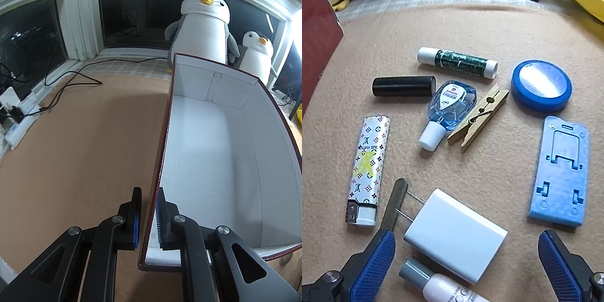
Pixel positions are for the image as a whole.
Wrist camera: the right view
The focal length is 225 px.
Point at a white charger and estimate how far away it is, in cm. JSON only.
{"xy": [455, 239], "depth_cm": 11.3}
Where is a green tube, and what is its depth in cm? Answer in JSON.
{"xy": [457, 63], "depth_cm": 17.0}
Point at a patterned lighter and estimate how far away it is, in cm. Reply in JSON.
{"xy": [366, 170], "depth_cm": 14.3}
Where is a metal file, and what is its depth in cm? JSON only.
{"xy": [394, 203], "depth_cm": 14.3}
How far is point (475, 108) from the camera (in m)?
0.153
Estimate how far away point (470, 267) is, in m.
0.108
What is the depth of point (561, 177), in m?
0.138
